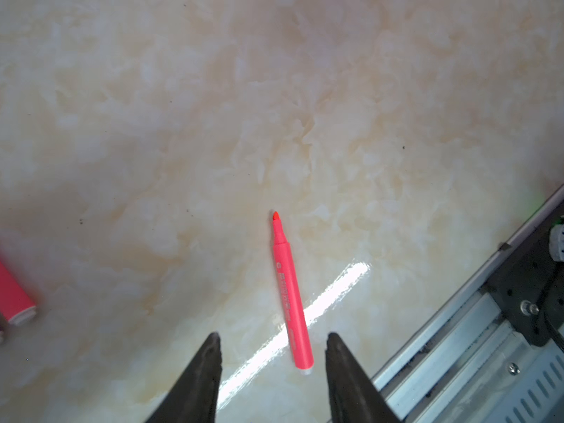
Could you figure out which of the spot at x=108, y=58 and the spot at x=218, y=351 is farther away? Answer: the spot at x=108, y=58
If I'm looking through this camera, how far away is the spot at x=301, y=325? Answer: 19.6cm
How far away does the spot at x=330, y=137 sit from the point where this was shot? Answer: 23.2cm
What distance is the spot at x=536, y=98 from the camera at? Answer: 28.4cm
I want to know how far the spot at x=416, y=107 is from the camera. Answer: 25.4cm
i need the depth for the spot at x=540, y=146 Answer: 27.5cm
